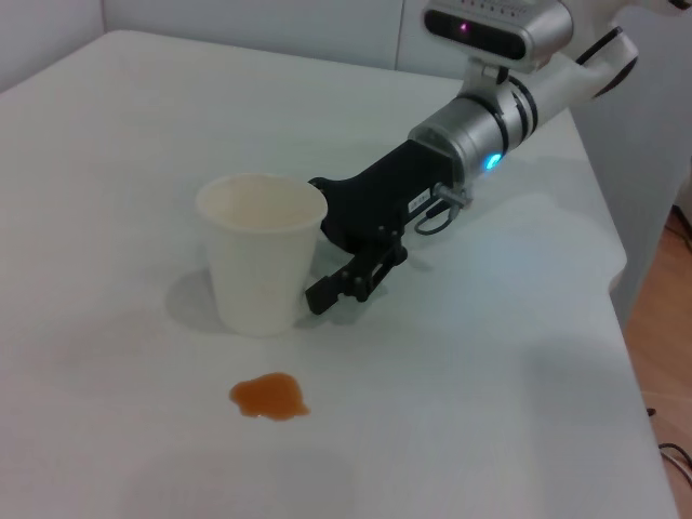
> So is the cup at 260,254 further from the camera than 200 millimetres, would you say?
Yes.
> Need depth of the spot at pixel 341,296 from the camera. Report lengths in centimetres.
44.3 centimetres.
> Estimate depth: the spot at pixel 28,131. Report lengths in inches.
23.7 inches.
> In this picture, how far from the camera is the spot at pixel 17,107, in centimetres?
64.4 centimetres.
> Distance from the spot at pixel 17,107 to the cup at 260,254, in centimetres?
40.9 centimetres.
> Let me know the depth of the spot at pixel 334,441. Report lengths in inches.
13.3 inches.
